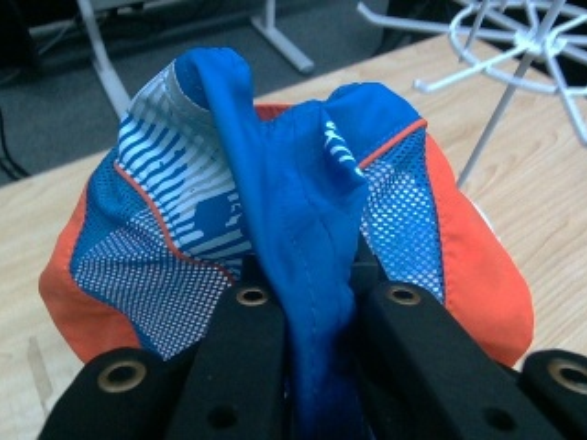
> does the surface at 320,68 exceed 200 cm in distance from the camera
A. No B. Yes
A
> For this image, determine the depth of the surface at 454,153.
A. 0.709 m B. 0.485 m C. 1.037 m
B
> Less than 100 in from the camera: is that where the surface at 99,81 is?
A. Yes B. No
A
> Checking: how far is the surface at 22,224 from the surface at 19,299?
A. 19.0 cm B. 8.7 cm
B
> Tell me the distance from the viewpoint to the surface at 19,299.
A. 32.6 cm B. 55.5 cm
A
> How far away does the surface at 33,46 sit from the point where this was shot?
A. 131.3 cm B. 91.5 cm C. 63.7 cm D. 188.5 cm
A
